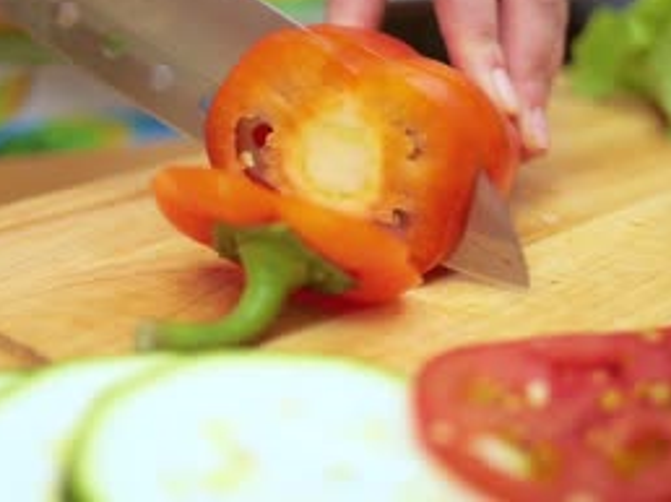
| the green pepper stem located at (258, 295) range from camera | 587 mm |
